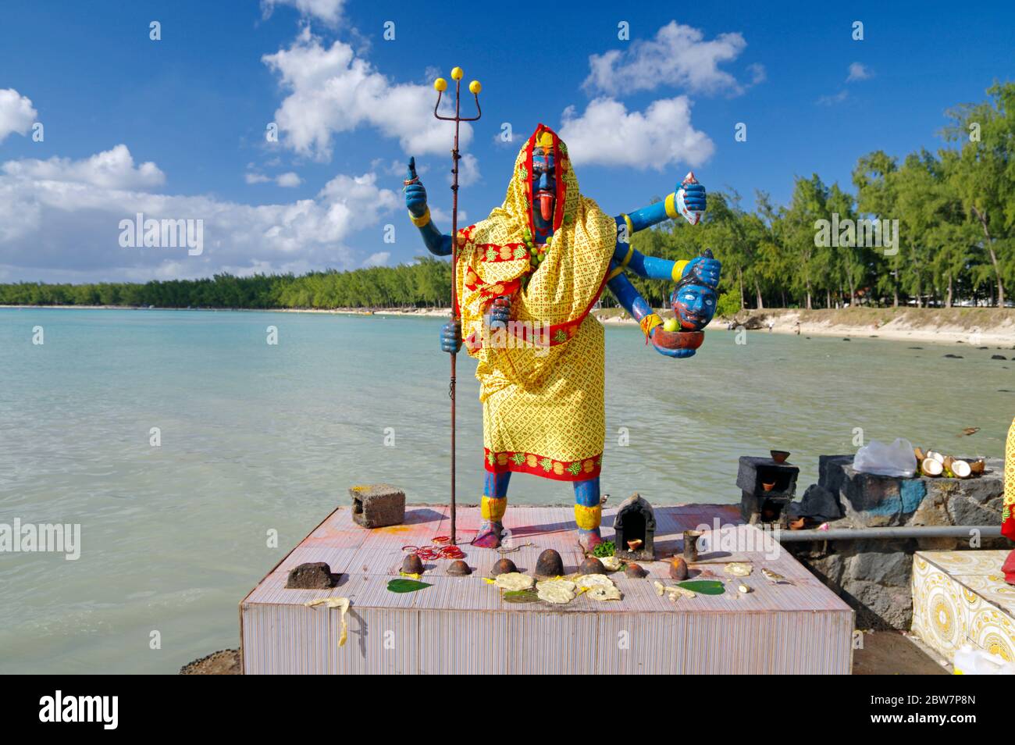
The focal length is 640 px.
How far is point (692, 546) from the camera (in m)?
4.09
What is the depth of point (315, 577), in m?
3.50
